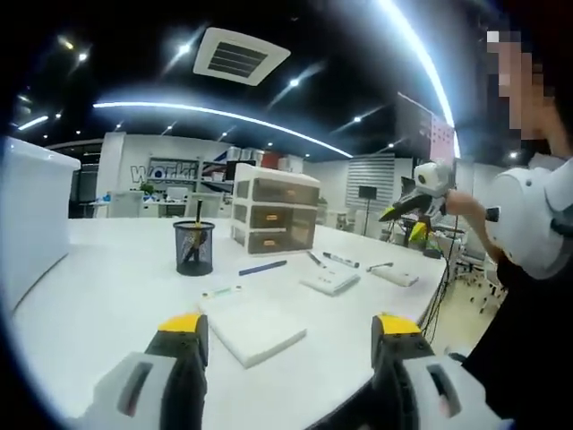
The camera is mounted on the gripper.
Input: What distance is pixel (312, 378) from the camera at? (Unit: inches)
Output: It's about 5.5 inches away.
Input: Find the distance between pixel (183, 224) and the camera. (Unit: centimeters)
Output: It's roughly 35.8 centimeters from the lens.
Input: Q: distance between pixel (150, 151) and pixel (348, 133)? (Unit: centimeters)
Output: About 519.7 centimeters apart.
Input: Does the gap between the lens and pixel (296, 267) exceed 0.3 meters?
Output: yes
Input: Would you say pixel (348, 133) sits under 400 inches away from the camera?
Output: yes
